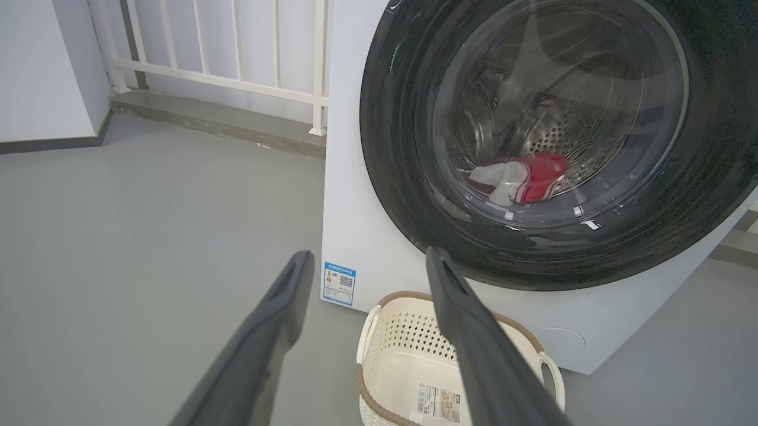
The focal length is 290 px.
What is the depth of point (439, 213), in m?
0.408
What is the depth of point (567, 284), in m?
0.392
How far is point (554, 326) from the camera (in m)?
0.496
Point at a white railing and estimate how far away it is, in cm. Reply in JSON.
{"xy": [116, 63], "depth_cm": 115.0}
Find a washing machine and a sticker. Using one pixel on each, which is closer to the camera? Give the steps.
Washing machine: pixel (606, 84), depth ≈ 32.4 cm
Sticker: pixel (338, 276), depth ≈ 55.3 cm
Compare the depths: 32.4 < 55.3
Answer: washing machine
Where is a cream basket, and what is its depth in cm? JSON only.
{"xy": [406, 357], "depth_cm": 55.1}
